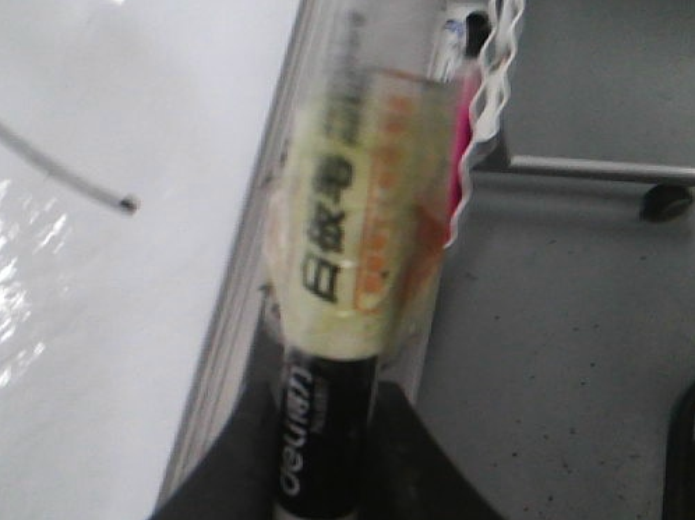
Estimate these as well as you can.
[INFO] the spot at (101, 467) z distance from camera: 22.6 cm
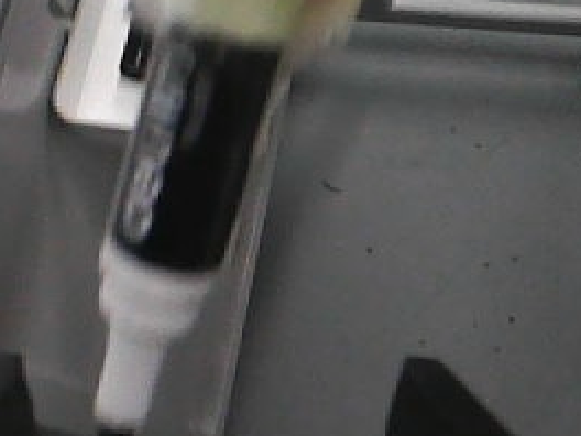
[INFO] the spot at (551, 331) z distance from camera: 103.0 cm
